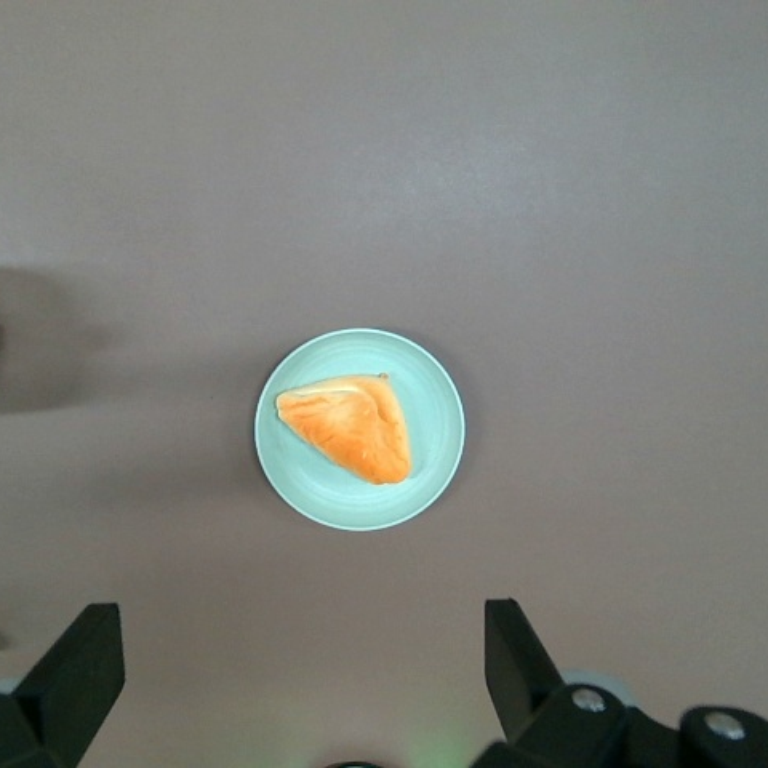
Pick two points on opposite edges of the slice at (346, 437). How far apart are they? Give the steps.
Actual size ≈ 8.9 cm
Edge pixels: (333, 380), (354, 472)
Size in the image = √((354 - 333)² + (472 - 380)²) = 94 px
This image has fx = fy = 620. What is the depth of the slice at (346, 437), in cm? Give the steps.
Depth = focal length · actual size / size in the image = 620 · 8.9 / 94 = 58.7 cm
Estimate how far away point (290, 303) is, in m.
0.59
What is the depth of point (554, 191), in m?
0.57
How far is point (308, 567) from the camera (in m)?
0.64
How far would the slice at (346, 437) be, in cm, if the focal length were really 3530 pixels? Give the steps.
Depth = focal length · actual size / size in the image = 3530 · 8.9 / 94 = 334.2 cm
